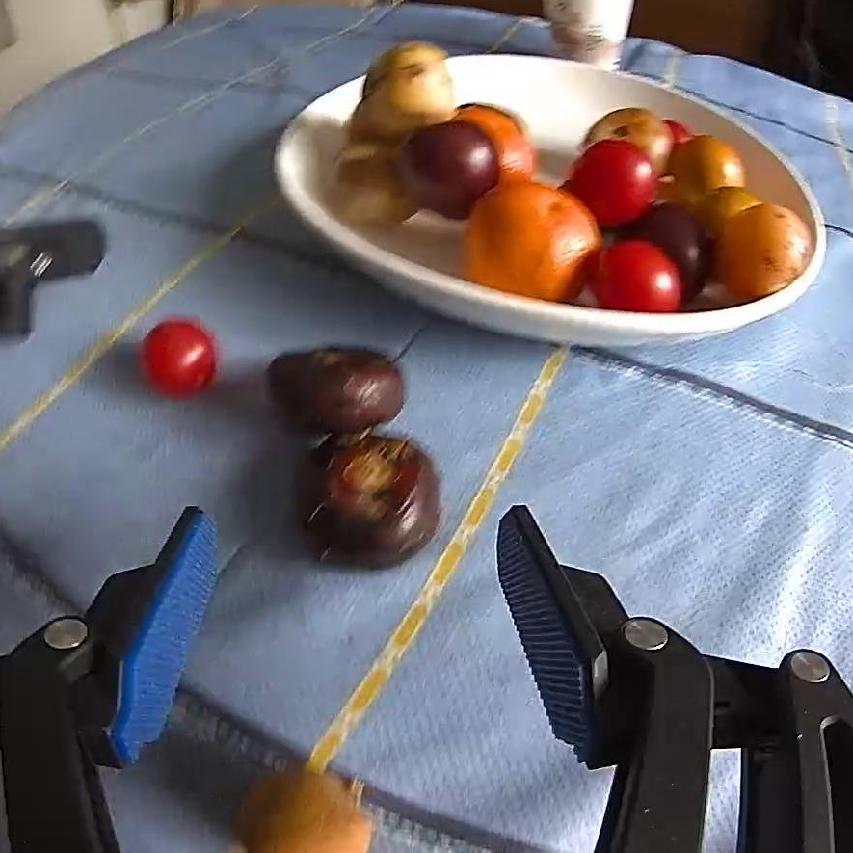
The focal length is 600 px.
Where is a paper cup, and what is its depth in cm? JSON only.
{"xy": [588, 9], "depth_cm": 35.6}
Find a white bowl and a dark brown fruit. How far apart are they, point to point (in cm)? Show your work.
White bowl: pixel (556, 95), depth ≈ 32.7 cm
Dark brown fruit: pixel (332, 386), depth ≈ 16.4 cm
Difference across the image ≈ 21.7 cm
Depth difference = 32.7 - 16.4 = 16.3 cm
Distance = √(difference across the image² + depth difference²) = √(21.7² + 16.3²) = 27.1 cm
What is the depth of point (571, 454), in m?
0.177
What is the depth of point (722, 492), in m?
0.161
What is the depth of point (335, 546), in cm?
14.5
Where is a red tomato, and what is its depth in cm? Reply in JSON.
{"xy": [636, 274], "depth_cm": 17.1}
